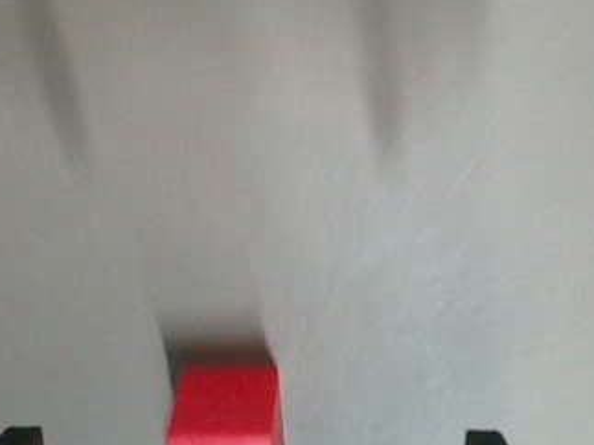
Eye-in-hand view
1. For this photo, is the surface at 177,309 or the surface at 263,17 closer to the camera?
Pretty sure it's the surface at 263,17.
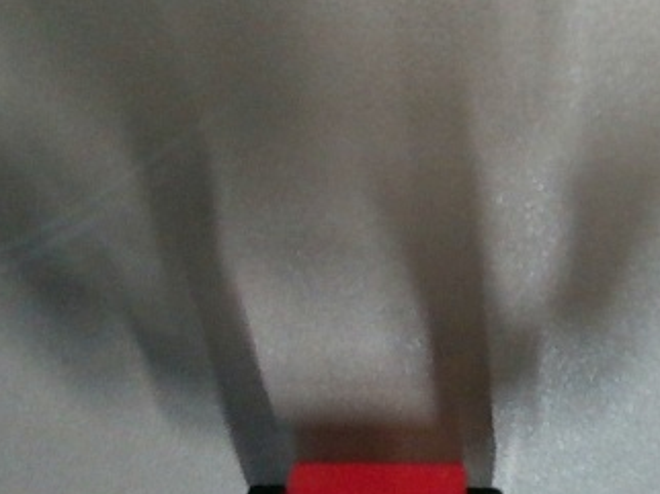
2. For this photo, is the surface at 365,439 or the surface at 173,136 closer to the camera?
Pretty sure it's the surface at 173,136.
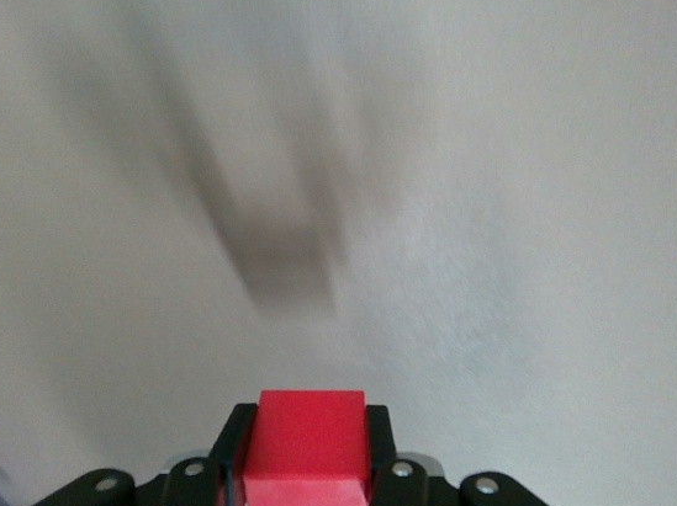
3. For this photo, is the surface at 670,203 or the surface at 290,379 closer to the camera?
Pretty sure it's the surface at 670,203.
